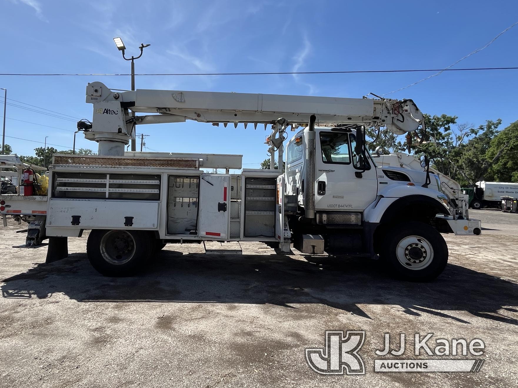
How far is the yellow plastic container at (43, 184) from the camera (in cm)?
598.8
